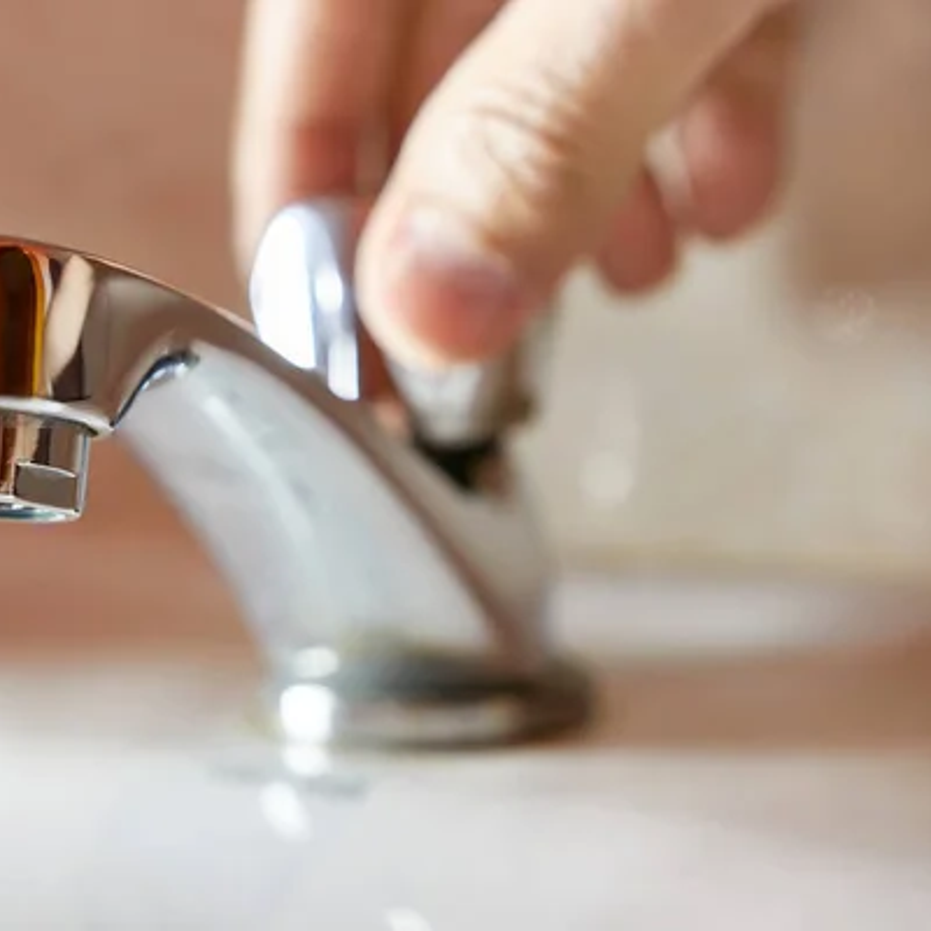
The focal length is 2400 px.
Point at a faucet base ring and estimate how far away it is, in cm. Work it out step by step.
Location: (429, 706)
Edges: (261, 711), (594, 701)
Size in pixels = √((594 − 261)² + (711 − 701)²) = 333 px
Real size ≈ 5.0 cm
Depth = focal length × real size / size in pixels = 2400 × 5.0 / 333 = 36.0 cm
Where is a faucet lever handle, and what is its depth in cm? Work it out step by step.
Location: (347, 350)
Edges: (257, 250), (510, 427)
Size in pixels = √((510 − 257)² + (427 − 250)²) = 309 px
Real size ≈ 4.5 cm
Depth = focal length × real size / size in pixels = 2400 × 4.5 / 309 = 35.0 cm
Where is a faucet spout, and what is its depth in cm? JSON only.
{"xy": [236, 462], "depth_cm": 34.0}
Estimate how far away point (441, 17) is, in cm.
44.7
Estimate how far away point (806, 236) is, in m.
0.47
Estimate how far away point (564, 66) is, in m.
0.33
